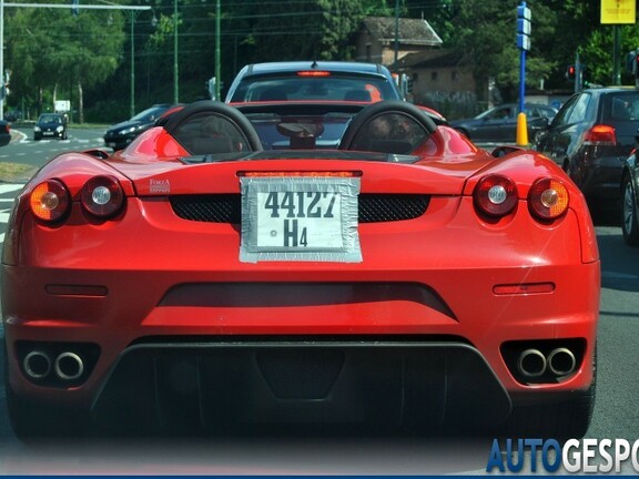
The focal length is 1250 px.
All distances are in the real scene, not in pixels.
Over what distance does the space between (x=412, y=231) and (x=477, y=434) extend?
96 centimetres

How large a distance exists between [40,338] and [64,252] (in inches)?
10.7

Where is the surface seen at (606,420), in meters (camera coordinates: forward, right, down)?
(4.74, 1.09, 0.69)

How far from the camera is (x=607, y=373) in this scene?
5.73 meters

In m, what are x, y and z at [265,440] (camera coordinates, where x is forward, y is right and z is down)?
(4.29, -0.19, 0.69)

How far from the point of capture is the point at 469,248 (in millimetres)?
3725

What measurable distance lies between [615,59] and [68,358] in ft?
103

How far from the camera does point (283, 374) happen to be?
375 centimetres

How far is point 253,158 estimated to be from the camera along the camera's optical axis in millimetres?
4070

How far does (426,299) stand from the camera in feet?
12.0

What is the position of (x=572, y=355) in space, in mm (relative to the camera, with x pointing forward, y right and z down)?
(3843, 782, 358)

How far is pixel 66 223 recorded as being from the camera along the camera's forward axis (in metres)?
3.82

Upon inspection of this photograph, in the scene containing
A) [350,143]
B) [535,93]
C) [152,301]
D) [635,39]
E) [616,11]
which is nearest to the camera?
[152,301]

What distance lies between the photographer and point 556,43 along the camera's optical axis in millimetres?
76338

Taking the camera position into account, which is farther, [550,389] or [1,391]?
[1,391]

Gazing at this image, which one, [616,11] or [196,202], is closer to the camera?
[196,202]

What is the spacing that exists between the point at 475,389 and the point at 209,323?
2.77 feet

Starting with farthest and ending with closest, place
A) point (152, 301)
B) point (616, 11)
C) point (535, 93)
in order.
point (535, 93), point (616, 11), point (152, 301)

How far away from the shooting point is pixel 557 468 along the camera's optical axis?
4001 mm

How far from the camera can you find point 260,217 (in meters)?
3.72

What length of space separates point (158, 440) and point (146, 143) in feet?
4.13

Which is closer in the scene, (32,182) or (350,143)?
(32,182)

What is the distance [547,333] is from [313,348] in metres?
0.72
